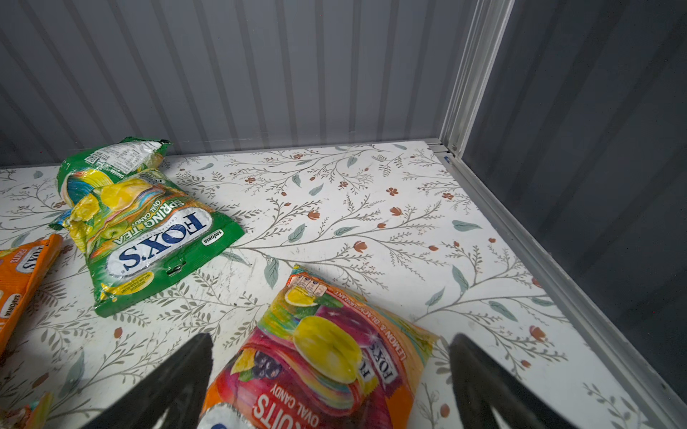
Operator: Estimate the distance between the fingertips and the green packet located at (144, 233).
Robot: 241 millimeters
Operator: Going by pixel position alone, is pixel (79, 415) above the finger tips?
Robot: no
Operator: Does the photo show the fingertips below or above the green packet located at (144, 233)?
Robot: below
